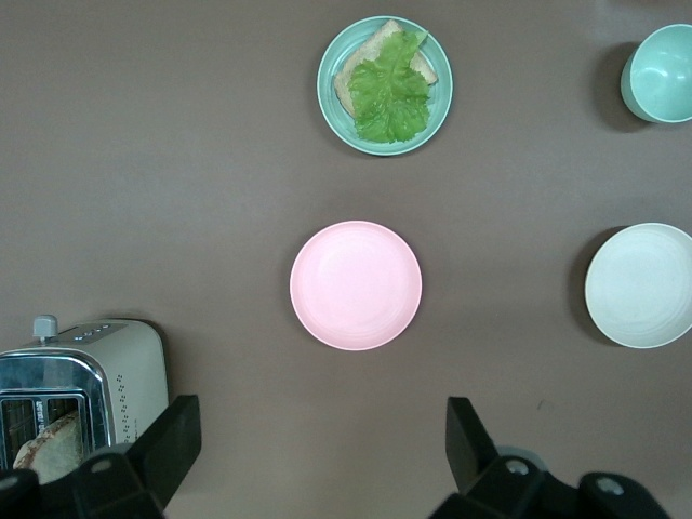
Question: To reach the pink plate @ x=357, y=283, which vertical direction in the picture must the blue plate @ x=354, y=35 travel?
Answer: down

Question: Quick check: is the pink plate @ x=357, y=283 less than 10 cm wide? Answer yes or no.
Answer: no

